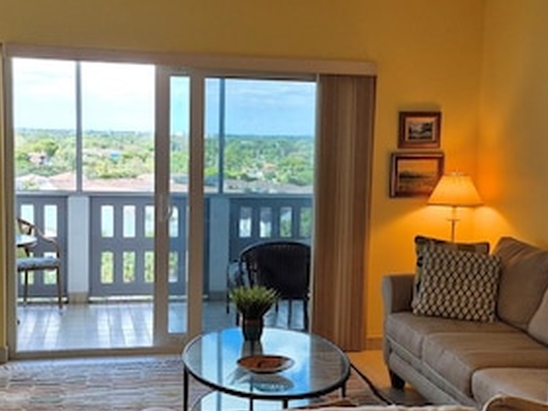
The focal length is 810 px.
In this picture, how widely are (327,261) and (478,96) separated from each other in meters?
1.54

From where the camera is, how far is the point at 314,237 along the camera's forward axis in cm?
544

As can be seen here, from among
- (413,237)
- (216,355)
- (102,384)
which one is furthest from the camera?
(413,237)

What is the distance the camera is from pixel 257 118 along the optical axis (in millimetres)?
5410

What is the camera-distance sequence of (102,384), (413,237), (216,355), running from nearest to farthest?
(216,355) < (102,384) < (413,237)

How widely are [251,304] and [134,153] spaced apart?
2.83 meters

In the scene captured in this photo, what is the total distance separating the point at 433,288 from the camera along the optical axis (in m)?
4.49

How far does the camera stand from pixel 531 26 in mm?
4939

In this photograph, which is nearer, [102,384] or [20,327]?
[102,384]

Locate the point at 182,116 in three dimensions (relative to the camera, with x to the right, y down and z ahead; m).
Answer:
(-0.59, -0.57, 5.27)

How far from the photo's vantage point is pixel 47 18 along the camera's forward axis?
16.2 feet

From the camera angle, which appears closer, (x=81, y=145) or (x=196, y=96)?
(x=196, y=96)

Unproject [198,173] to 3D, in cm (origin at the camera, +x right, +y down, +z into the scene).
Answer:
(-49, -21, 530)

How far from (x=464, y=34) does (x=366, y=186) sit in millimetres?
1236

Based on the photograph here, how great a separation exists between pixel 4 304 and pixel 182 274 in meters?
1.14

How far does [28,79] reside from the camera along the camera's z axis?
18.8 feet

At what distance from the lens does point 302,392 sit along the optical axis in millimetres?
3174

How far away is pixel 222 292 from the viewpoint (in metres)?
5.53

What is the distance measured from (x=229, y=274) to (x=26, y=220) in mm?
2168

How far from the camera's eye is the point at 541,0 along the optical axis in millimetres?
4830

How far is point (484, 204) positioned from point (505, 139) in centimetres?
52

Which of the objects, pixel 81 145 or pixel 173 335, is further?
pixel 81 145

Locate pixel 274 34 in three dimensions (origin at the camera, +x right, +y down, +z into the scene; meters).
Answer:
(0.01, -1.10, 5.24)
